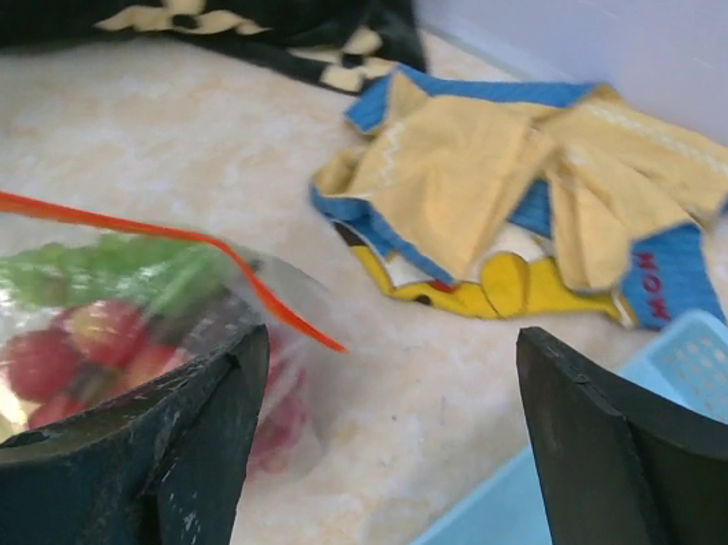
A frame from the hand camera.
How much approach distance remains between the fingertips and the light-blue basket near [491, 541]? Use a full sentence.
The forward distance from the fingertips along the gripper's pointing direction to the light-blue basket near [491, 541] is 0.012 m.
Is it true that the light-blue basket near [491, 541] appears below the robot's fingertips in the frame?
Yes.
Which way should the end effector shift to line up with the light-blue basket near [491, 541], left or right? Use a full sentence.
To line up with the light-blue basket near [491, 541], the gripper must shift right.
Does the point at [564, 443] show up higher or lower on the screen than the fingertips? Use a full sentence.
In the image, the point at [564, 443] appears lower than the fingertips.
